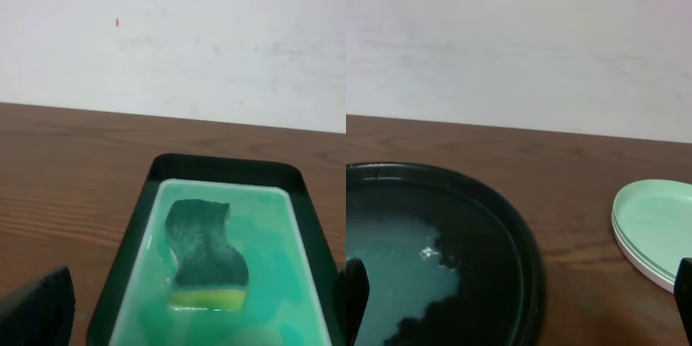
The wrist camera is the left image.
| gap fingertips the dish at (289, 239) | 27 cm |
